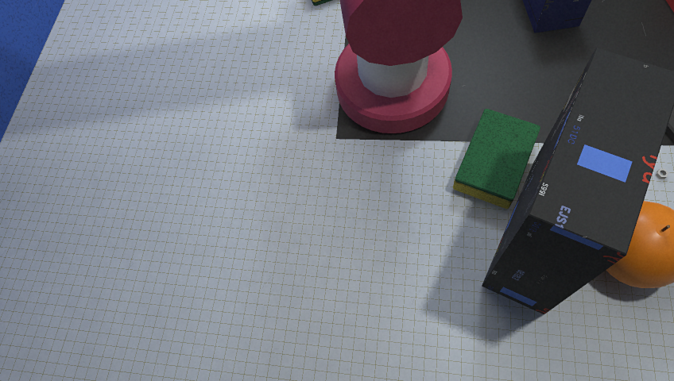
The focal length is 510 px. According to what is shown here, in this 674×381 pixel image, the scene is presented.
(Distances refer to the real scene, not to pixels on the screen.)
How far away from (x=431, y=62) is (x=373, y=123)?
0.100 metres

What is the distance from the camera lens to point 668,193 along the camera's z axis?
534 mm

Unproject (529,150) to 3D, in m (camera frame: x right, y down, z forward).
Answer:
(0.205, -0.043, 0.539)

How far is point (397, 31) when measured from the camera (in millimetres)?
454

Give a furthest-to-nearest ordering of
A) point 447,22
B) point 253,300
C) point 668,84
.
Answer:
point 253,300
point 447,22
point 668,84

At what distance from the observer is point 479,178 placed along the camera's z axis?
0.530m

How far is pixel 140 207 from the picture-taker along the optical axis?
0.585 metres

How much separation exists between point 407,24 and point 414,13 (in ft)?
0.044

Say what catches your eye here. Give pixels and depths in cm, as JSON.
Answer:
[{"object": "box", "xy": [585, 183], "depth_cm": 34.4}, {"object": "sponge", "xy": [496, 158], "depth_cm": 53.9}]

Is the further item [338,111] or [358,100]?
[338,111]

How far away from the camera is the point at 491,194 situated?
0.529 m

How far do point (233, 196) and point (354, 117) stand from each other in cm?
16.8

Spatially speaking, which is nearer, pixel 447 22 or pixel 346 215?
pixel 447 22

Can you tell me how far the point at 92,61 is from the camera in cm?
68.7

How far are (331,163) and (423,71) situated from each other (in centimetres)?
14.5

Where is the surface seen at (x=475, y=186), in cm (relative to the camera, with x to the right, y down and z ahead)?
(14.4, -0.5, 52.8)

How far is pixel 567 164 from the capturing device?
1.151 ft

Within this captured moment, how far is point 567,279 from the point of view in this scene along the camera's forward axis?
0.395 m
